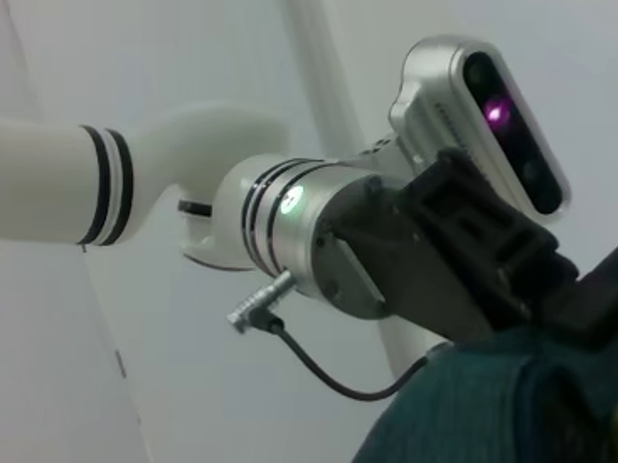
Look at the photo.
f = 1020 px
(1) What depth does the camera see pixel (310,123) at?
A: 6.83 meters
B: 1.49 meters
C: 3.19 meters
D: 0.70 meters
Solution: B
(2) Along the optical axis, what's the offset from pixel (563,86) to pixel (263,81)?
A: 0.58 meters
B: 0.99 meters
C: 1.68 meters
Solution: A
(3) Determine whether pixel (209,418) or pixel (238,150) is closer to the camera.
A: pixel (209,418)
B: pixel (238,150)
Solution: B
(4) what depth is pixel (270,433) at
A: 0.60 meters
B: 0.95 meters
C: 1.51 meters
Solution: C
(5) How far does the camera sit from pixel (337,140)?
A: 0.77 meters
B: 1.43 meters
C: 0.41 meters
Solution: B
